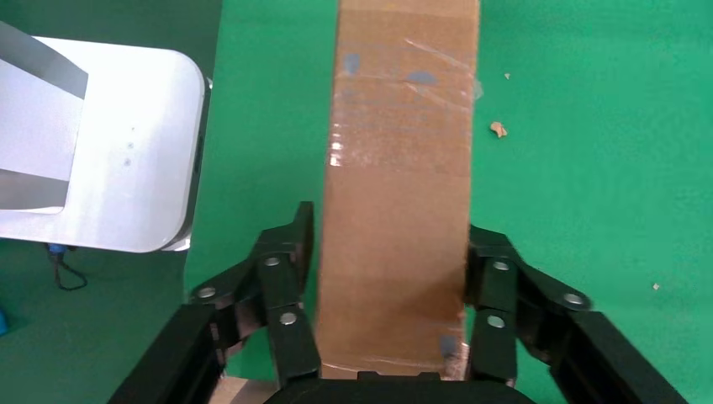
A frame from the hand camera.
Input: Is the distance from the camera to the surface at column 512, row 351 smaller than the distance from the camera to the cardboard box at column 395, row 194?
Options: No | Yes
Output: Yes
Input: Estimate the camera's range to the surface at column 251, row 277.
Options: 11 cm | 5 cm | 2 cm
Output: 11 cm
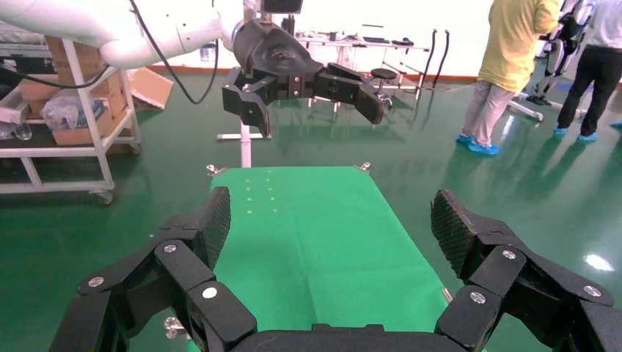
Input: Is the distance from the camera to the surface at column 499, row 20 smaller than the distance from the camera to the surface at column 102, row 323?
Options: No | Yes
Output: No
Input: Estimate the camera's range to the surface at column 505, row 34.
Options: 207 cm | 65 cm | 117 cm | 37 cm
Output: 207 cm
